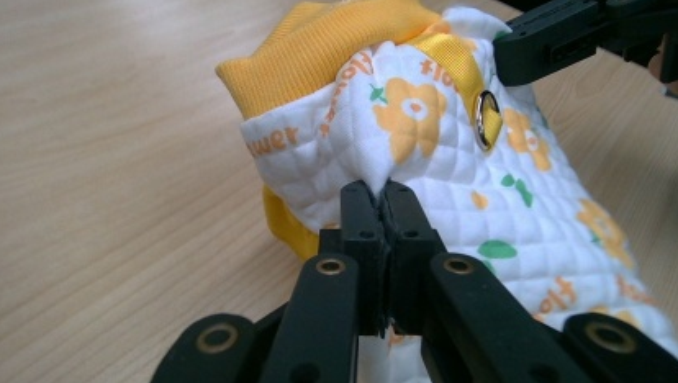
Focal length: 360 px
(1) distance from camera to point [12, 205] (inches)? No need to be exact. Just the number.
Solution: 8
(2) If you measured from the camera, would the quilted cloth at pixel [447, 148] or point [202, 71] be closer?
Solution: quilted cloth at pixel [447, 148]
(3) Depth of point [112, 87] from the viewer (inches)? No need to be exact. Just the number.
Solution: 11
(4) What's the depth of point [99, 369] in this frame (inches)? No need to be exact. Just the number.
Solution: 6
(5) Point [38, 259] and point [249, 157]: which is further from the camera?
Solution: point [249, 157]
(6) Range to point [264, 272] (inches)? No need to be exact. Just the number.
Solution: 8
